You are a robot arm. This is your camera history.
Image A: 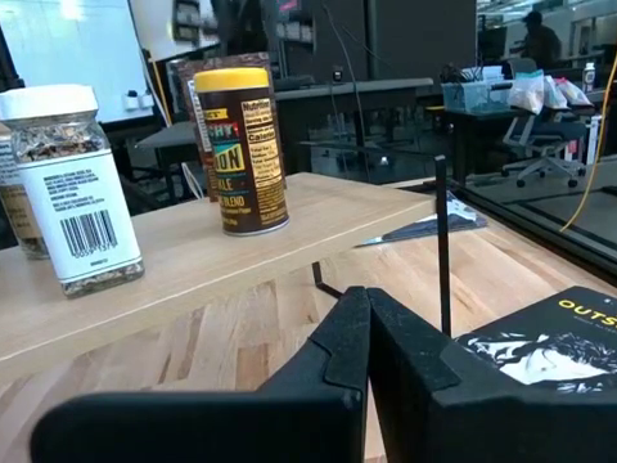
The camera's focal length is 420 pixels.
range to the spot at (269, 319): 46.5 centimetres
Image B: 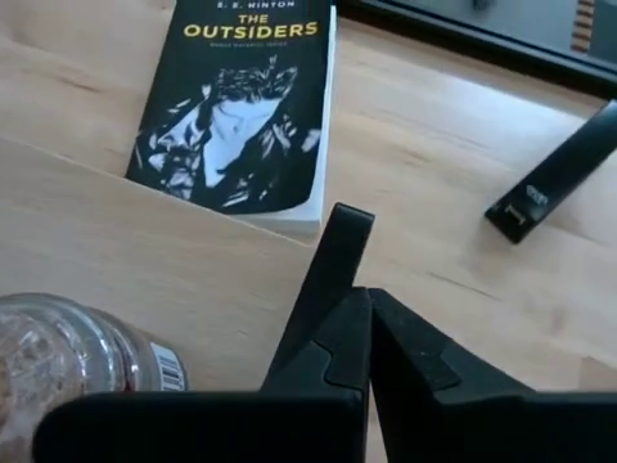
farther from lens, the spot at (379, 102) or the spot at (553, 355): the spot at (379, 102)
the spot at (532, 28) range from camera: 37.1 centimetres
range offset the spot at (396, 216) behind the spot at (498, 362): 4.0 centimetres
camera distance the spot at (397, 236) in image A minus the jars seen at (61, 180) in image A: 42.4 centimetres
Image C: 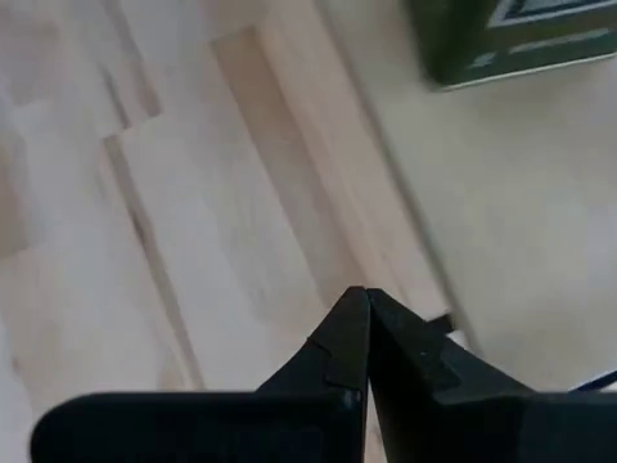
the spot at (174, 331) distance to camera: 24.7 centimetres
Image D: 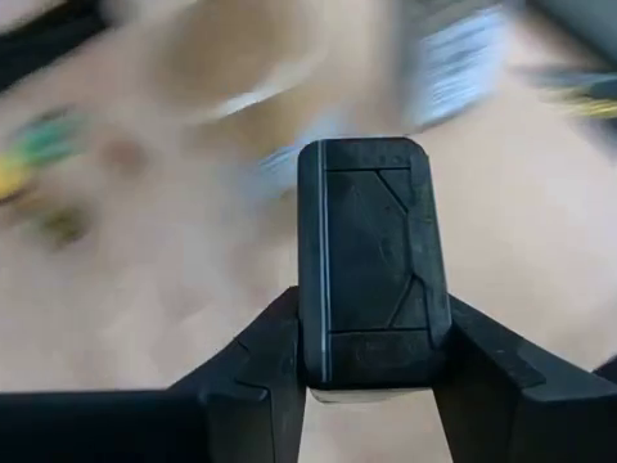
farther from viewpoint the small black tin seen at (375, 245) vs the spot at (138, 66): the spot at (138, 66)
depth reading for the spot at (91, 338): 39.0 centimetres
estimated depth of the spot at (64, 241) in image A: 22.8 centimetres
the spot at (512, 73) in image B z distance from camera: 36.4 centimetres
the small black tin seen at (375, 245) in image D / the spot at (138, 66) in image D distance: 51.7 centimetres
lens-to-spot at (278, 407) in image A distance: 3.4 centimetres
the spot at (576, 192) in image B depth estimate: 31.7 centimetres
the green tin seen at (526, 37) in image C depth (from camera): 23.9 centimetres
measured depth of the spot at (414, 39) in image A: 176.0 centimetres
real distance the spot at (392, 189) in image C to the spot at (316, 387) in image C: 20.9 centimetres
